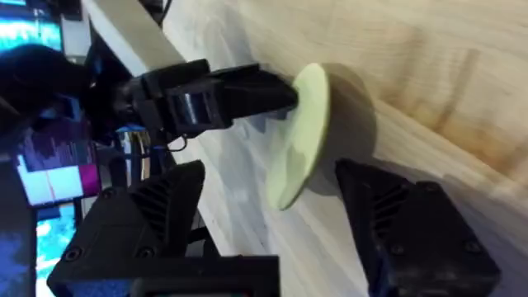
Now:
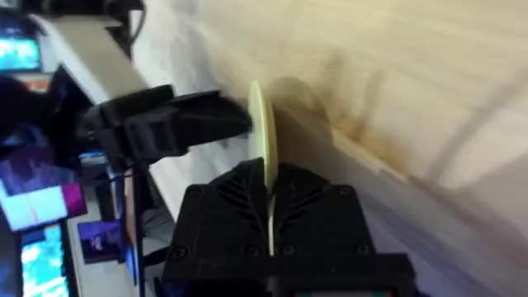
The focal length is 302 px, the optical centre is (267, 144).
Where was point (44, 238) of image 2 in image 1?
[58, 216]
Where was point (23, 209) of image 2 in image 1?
[42, 186]
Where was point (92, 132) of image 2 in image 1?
[130, 105]
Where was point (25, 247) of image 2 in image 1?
[38, 223]
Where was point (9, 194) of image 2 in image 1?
[29, 170]
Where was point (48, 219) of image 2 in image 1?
[64, 196]
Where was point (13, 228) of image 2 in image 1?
[31, 204]
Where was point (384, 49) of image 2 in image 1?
[486, 25]
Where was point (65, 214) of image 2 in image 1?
[81, 194]
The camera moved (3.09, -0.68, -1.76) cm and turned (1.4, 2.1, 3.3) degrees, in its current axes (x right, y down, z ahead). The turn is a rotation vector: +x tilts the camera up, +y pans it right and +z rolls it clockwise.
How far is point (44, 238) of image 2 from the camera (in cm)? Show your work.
Same point in image 1: (58, 216)
Lens distortion: small
With the camera's turn undone = (58, 216) rotated by (-1.4, -2.1, -3.3) degrees = (45, 239)
Parallax in x = 45 - 44 = 1 px, too small to triangulate
Depth ≈ 259.6 cm
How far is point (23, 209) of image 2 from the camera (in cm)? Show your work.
Same point in image 1: (42, 186)
Lens distortion: small
With the camera's turn undone = (42, 186) rotated by (-1.4, -2.1, -3.3) degrees = (26, 209)
Parallax in x = 26 - 23 = 3 px, too small to triangulate
Depth ≈ 161.6 cm
